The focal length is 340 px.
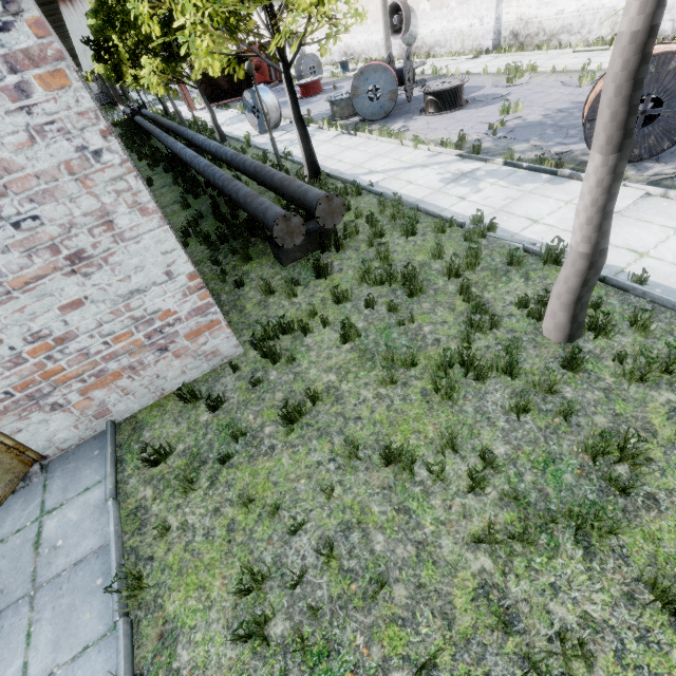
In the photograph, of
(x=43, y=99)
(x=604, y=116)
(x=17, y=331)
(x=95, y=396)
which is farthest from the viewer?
(x=95, y=396)

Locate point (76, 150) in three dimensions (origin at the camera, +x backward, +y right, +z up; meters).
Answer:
(-3.70, -2.86, 2.05)

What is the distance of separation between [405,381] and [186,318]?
354 centimetres

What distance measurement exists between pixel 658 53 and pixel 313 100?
2053cm

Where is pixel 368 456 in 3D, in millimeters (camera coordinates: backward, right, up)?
(-4301, 383, -1512)

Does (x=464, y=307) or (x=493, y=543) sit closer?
(x=493, y=543)

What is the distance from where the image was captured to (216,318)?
18.4 feet

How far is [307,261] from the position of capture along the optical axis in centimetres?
782

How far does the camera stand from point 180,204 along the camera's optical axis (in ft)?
43.3

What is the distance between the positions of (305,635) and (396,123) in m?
16.8

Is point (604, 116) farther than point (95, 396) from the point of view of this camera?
No

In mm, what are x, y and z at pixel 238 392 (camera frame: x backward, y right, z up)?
(-5566, -1644, -896)

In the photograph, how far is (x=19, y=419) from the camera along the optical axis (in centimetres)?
486

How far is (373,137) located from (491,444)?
13.3m

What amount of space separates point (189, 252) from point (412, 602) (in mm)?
9691

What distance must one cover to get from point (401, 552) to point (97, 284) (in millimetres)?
4927

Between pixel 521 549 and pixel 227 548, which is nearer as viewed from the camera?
pixel 521 549

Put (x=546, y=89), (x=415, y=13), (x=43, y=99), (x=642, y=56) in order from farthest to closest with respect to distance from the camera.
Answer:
(x=415, y=13)
(x=546, y=89)
(x=43, y=99)
(x=642, y=56)

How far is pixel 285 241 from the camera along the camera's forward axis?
7.17 metres

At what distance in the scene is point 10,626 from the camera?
12.5 feet

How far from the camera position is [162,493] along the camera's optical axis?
4.57 m

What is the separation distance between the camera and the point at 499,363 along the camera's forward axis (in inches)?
178

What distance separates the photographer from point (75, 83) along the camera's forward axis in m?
3.44
